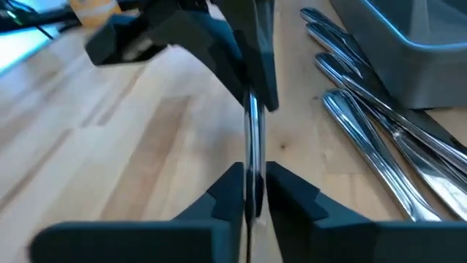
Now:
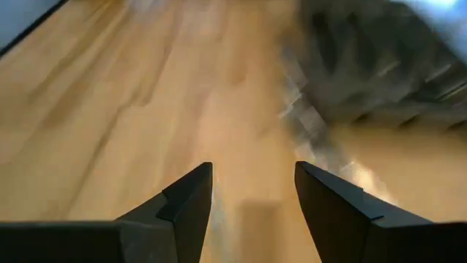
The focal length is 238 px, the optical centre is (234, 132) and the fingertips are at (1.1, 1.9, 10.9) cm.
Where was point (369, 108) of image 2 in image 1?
out of view
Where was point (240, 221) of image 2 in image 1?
out of view
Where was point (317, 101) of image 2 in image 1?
[388, 66]
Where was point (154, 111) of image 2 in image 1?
[110, 129]
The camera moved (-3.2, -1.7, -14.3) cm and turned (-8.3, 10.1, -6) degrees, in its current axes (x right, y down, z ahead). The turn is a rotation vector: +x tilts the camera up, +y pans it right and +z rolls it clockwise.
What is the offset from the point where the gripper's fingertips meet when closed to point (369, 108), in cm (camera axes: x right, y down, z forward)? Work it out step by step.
Match in image 1: out of view, so can't triangulate
Depth ≈ 27.6 cm
Right of the camera = (x - centre x) * depth / focal length = (369 - 234) * 27.6 / 238 = 15.7 cm
Down from the camera = (y - centre y) * depth / focal length = (108 - 132) * 27.6 / 238 = -2.8 cm
From the fingertips = (right, down, depth) - fingertips = (15.7, -2.8, 27.6) - (1.1, 1.9, 10.9) = (14.6, -4.7, 16.7) cm
Between the fingers? no
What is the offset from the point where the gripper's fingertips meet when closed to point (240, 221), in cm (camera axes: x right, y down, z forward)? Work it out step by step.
Match in image 1: out of view, so can't triangulate
Depth ≈ 23.0 cm
Right of the camera = (x - centre x) * depth / focal length = (240 - 234) * 23.0 / 238 = 0.6 cm
Down from the camera = (y - centre y) * depth / focal length = (221 - 132) * 23.0 / 238 = 8.6 cm
From the fingertips = (right, down, depth) - fingertips = (0.6, 8.6, 23.0) - (1.1, 1.9, 10.9) = (-0.5, 6.7, 12.1) cm
Between the fingers? no
